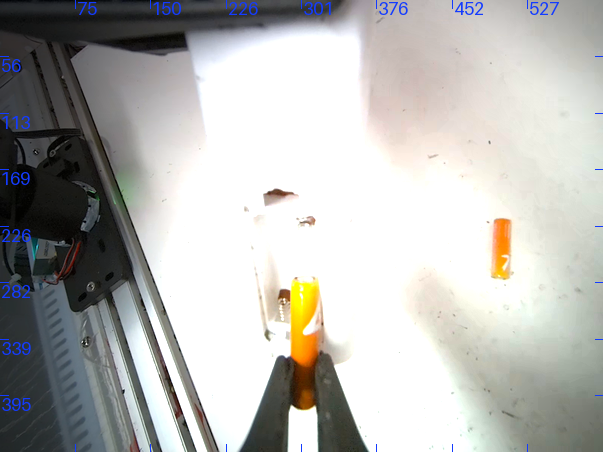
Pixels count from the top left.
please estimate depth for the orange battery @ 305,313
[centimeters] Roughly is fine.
8 cm.
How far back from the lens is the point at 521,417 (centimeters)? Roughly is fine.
It's 17 cm away.
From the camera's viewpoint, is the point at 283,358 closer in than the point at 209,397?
yes
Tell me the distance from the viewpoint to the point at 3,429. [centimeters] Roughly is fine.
The camera is 26 cm from the point at 3,429.
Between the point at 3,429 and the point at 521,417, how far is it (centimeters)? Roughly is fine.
About 46 cm.
